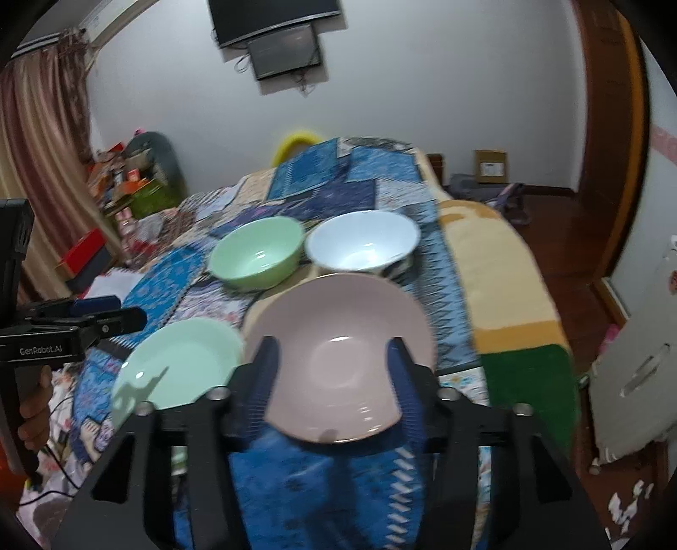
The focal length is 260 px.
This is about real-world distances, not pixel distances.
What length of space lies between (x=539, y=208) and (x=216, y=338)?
209.8 centimetres

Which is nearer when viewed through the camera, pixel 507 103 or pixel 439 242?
pixel 439 242

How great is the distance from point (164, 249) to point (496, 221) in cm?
110.2

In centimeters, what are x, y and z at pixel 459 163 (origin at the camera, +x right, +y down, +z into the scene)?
(85.4, -77.9, 146.3)

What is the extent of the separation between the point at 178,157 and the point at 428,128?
1721 millimetres

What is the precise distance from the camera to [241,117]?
135.0 cm

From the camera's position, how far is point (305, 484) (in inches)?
6.14

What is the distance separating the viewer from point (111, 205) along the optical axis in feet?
4.03

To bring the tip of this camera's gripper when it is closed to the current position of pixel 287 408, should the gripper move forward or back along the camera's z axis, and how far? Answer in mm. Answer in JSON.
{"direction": "forward", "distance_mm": 64}

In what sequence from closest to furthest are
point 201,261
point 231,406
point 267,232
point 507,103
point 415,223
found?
point 231,406 → point 415,223 → point 267,232 → point 201,261 → point 507,103

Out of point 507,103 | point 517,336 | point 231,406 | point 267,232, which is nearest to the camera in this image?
point 231,406

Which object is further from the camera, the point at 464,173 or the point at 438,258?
the point at 464,173

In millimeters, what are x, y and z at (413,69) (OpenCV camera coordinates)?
(477, -1226, 1086)

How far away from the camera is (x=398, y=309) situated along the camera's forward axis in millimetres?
231

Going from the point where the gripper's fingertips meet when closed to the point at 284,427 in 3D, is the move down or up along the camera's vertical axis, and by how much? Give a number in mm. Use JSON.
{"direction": "down", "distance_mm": 66}

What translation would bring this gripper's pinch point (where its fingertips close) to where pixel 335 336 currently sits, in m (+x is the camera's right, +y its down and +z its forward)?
(0.003, 0.021, 0.138)

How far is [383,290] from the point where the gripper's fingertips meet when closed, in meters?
0.13

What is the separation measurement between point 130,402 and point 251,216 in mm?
465

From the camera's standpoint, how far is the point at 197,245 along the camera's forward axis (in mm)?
514

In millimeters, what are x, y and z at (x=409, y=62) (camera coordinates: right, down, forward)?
(453, -1260, 1061)

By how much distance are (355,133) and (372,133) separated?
4.18 inches

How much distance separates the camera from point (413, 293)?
284mm

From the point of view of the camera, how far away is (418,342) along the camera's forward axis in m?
0.20

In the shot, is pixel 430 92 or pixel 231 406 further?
pixel 430 92

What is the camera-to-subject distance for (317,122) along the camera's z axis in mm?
1379

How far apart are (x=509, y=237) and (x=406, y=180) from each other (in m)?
0.37

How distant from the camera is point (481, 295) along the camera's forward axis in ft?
0.82
